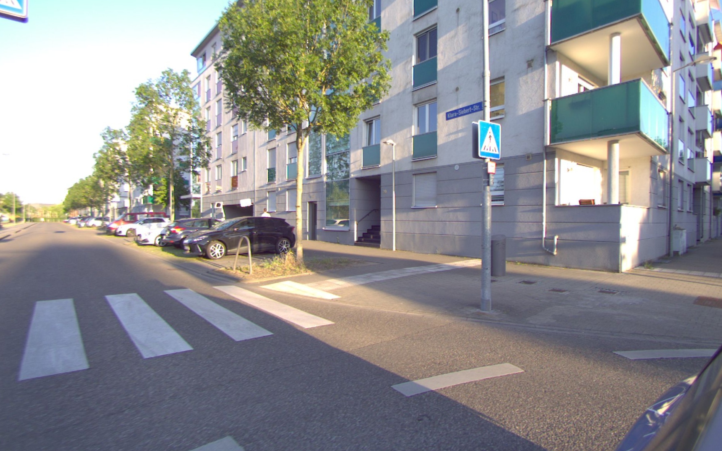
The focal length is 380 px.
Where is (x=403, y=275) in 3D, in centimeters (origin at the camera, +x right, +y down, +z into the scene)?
(105, 121, 955)

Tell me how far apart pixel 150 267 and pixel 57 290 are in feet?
12.7

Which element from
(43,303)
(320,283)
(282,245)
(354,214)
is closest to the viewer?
(43,303)

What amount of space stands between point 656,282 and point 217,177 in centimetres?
3250

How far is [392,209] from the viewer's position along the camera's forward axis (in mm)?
16796

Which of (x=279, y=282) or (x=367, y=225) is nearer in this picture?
(x=279, y=282)

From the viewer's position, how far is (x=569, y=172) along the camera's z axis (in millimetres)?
11931

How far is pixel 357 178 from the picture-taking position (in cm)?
1871

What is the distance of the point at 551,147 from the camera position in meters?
11.5

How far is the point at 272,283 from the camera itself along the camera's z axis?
8.85 metres

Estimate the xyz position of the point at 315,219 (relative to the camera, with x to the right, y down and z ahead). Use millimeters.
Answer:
(-2700, -365, 22303)

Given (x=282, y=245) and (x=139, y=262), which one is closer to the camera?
(x=139, y=262)

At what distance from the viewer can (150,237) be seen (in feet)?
63.2

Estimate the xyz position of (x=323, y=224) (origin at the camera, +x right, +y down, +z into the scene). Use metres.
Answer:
(-2.09, -0.04, 20.92)

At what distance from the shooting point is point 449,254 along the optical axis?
1399 centimetres

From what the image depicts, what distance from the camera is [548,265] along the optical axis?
11239 mm

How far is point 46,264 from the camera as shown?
11.5 metres

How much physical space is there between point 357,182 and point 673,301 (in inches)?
534

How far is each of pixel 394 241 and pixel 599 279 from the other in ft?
27.4

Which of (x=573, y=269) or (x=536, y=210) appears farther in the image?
(x=536, y=210)

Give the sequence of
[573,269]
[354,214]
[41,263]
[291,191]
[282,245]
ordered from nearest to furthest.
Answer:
[573,269] < [41,263] < [282,245] < [354,214] < [291,191]

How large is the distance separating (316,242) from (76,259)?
10.2m

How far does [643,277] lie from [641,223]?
10.0 ft
